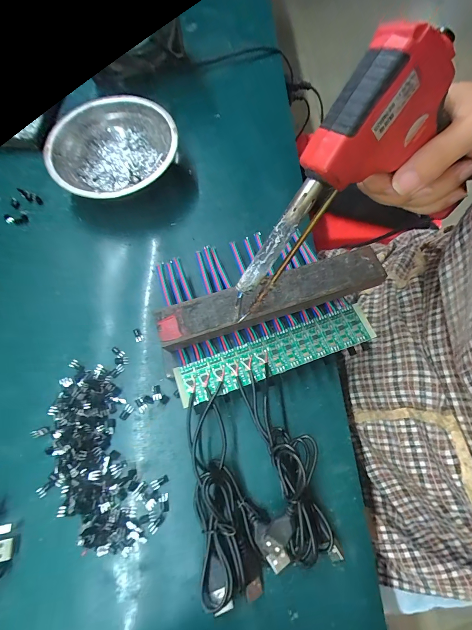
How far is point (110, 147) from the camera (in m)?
0.288
